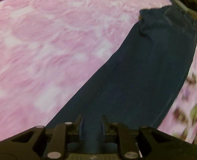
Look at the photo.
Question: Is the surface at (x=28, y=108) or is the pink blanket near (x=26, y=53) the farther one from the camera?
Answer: That's the pink blanket near (x=26, y=53).

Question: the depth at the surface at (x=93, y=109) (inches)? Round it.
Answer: Depth: 9 inches.

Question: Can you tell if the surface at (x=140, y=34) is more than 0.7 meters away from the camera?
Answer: Nope

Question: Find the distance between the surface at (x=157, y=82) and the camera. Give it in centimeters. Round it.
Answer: Roughly 31 centimeters from the viewpoint.

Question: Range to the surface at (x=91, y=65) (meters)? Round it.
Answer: 0.29 meters from the camera.

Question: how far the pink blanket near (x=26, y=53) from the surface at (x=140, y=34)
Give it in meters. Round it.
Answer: Around 0.33 meters, point to point.

